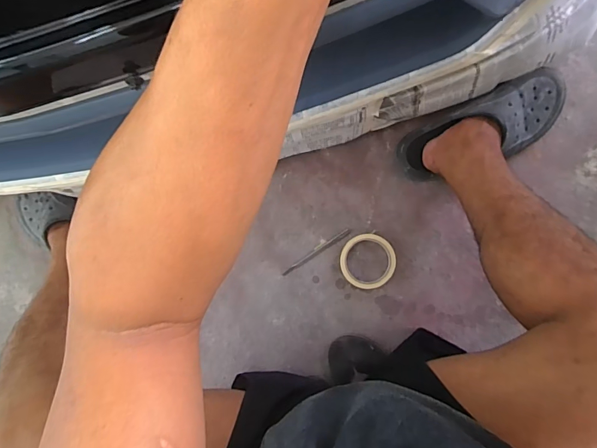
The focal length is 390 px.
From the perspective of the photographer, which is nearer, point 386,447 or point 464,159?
point 386,447

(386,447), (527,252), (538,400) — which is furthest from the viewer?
(527,252)

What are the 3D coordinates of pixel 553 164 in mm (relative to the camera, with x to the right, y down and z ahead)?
(460, -106, 679)

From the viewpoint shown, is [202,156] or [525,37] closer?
[202,156]

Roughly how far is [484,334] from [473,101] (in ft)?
1.32

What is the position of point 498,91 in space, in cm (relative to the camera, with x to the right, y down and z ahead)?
(32.4, -21.5, 61.5)

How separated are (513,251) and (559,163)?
32.7cm

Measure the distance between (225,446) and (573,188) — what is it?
695 millimetres

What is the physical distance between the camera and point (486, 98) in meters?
0.62

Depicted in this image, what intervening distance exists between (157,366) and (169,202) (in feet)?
0.32

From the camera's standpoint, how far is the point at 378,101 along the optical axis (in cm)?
54.8

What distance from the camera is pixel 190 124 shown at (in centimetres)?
16.2

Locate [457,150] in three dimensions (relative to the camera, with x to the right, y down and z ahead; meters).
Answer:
(0.245, -0.114, 0.586)

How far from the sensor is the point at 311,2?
142 mm

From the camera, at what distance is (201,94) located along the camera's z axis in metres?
0.15

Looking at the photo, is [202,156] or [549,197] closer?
[202,156]

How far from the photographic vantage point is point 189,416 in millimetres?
215

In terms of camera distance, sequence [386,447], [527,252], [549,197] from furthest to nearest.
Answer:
[549,197], [527,252], [386,447]

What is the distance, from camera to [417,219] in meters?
0.69

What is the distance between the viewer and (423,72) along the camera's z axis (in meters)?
0.51

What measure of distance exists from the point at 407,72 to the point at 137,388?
477mm

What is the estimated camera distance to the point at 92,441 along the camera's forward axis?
18.7cm

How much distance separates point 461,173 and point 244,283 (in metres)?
0.42
